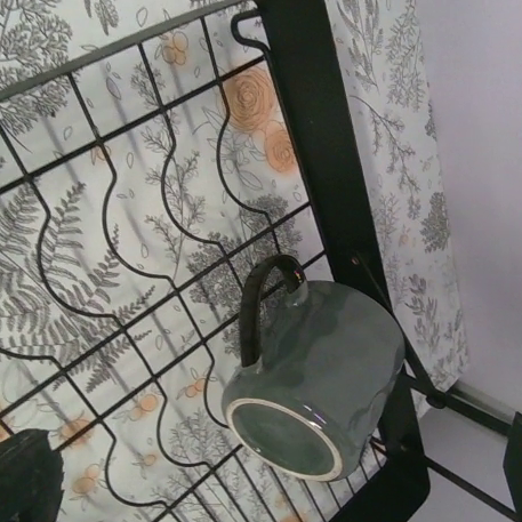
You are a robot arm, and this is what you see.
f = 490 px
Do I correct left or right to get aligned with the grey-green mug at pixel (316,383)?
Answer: right
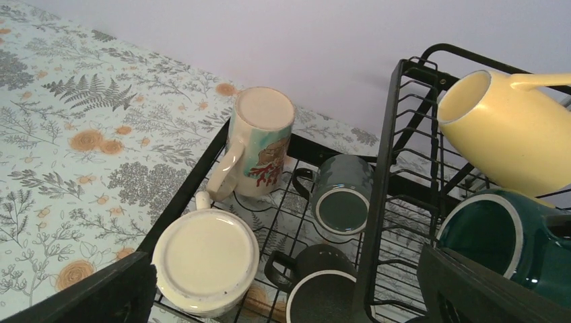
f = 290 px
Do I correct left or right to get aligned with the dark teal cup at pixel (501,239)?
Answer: right
